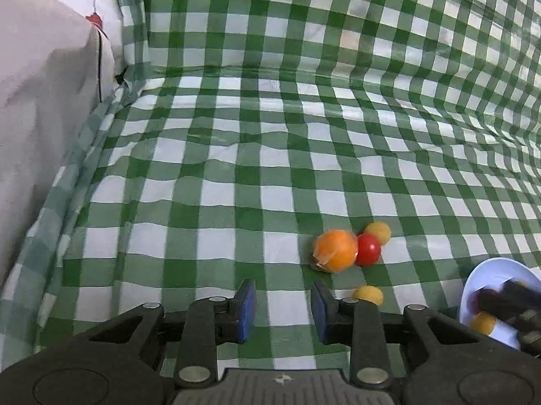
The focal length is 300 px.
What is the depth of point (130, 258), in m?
0.226
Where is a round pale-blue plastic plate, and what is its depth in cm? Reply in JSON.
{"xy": [497, 273], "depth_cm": 28.9}
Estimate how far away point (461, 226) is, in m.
0.338
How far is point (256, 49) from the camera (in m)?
0.423
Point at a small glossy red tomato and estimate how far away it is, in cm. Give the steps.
Position in the image: (369, 250)
Opposite edges: (367, 266), (370, 233)
Size in pixels = sqrt((370 - 367)^2 + (266 - 233)^2) = 33 px
True size ≈ 3.1 cm
Distance = focal length * true size / size in pixels = 300 * 3.1 / 33 = 28.2 cm
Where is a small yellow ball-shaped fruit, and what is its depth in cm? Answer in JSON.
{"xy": [378, 231], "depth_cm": 29.3}
